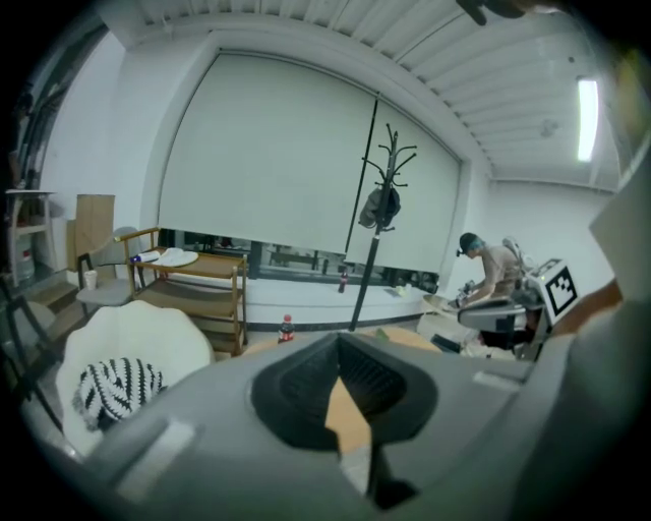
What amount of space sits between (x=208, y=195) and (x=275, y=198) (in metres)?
0.539

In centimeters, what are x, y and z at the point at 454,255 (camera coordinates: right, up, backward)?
(181.8, 1.3, -195.9)

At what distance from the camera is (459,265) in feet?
6.569

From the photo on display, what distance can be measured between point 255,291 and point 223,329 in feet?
1.236

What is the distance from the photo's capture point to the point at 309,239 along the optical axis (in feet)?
4.368

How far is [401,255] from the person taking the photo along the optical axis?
1.742 meters

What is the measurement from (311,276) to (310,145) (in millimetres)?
1245

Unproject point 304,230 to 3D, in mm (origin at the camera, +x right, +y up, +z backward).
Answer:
(-241, 227, -1296)

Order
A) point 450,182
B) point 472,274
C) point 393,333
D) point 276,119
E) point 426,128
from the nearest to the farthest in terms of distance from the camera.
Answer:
1. point 393,333
2. point 276,119
3. point 426,128
4. point 450,182
5. point 472,274

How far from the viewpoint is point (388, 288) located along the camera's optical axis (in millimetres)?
1838

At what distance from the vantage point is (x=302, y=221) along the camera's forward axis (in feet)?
4.170

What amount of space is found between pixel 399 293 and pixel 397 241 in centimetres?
60.9

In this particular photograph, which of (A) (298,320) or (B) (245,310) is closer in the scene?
(B) (245,310)

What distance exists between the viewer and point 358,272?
1893 millimetres

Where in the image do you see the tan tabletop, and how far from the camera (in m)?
(407, 337), 0.798 m

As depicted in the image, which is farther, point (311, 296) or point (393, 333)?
point (311, 296)

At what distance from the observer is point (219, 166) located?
0.926m

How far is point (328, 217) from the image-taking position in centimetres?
133.9
